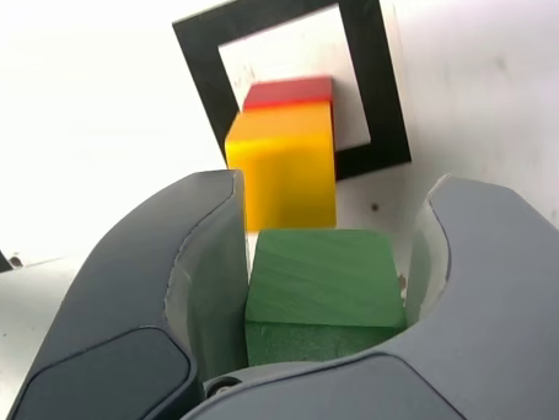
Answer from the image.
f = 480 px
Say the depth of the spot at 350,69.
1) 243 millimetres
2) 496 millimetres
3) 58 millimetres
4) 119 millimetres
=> 1
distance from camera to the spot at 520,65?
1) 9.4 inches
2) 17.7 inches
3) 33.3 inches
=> 1
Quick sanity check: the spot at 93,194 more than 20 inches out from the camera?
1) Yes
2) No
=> 2
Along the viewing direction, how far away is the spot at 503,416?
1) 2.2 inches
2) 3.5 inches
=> 1
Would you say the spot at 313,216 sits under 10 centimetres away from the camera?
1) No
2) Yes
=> 1
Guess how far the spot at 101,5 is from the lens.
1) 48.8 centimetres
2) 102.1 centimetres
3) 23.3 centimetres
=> 3
